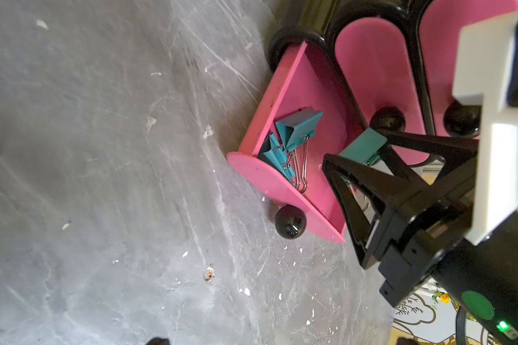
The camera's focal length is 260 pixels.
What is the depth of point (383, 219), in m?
0.144
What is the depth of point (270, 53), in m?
0.230
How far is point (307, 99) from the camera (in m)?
0.272
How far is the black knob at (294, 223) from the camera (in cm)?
24.4
